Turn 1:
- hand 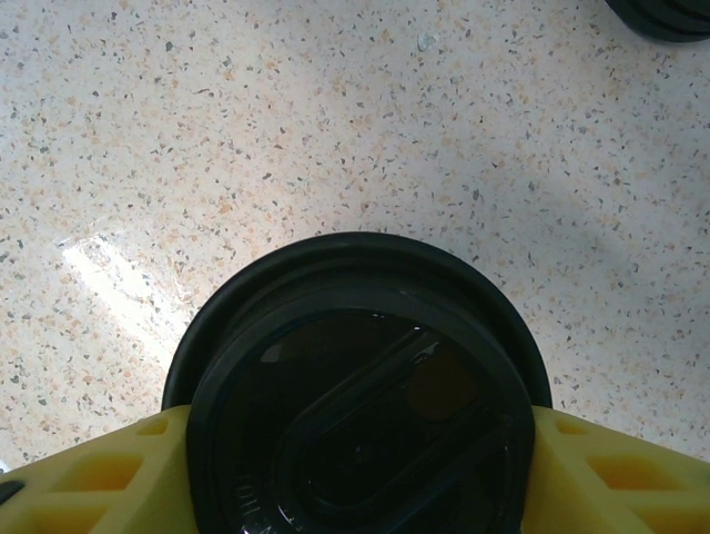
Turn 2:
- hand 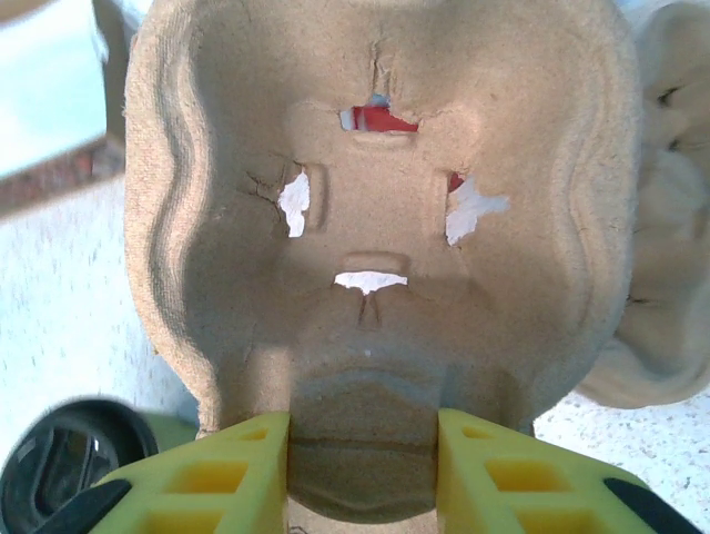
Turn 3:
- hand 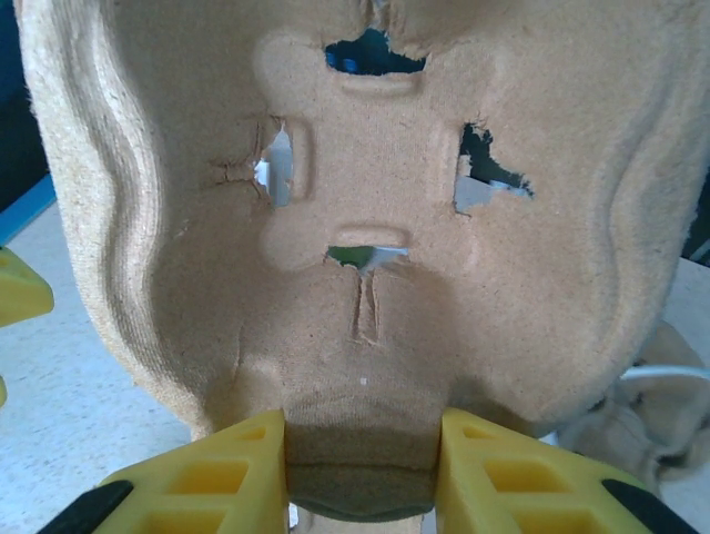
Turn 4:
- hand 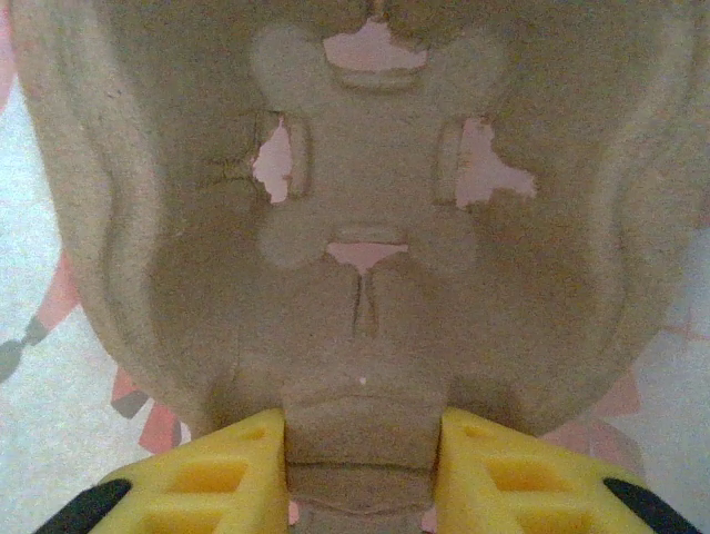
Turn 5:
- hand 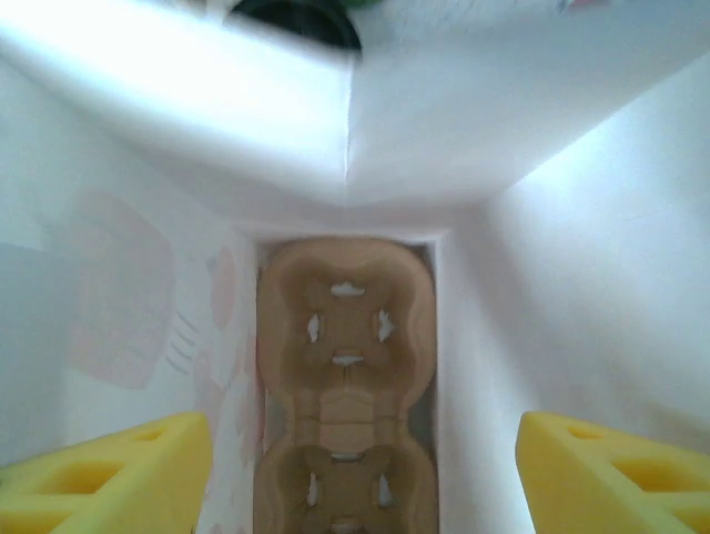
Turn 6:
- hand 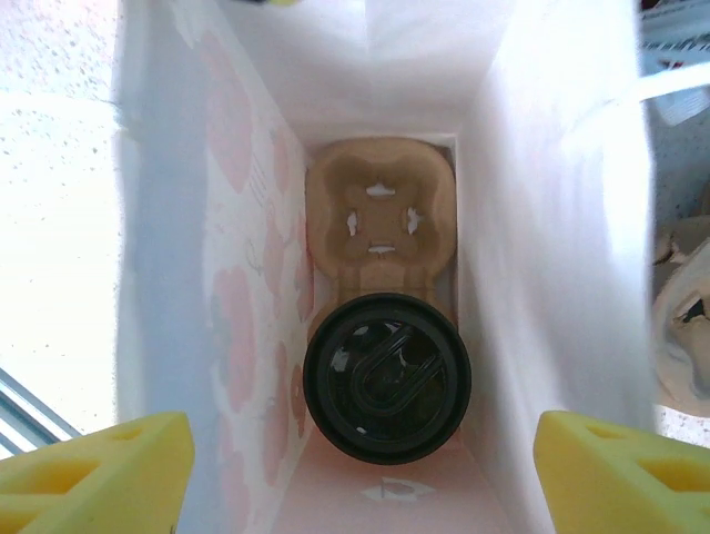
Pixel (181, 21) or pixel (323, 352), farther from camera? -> pixel (323, 352)
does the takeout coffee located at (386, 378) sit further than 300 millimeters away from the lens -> no
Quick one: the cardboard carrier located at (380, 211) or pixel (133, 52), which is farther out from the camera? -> cardboard carrier located at (380, 211)
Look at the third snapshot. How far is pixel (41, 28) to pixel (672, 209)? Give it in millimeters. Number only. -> 102
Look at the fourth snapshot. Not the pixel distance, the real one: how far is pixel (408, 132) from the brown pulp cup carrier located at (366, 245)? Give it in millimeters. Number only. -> 30
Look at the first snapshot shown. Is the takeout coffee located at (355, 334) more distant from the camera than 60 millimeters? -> yes
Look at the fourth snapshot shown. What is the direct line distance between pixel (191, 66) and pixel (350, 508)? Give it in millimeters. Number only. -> 90
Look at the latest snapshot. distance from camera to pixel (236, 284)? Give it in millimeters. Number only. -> 162
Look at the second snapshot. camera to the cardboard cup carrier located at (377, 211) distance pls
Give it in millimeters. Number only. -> 130
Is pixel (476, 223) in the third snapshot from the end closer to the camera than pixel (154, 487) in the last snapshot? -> no
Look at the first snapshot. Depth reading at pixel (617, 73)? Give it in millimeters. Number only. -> 198
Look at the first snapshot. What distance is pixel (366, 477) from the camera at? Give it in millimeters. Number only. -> 88
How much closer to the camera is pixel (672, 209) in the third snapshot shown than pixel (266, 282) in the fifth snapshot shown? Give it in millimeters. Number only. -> 187
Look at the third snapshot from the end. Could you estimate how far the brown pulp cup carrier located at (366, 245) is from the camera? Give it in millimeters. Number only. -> 116
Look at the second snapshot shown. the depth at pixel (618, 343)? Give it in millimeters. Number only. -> 215
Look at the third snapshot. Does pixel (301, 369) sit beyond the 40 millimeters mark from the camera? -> yes
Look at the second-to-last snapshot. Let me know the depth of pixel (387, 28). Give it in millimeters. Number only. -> 325
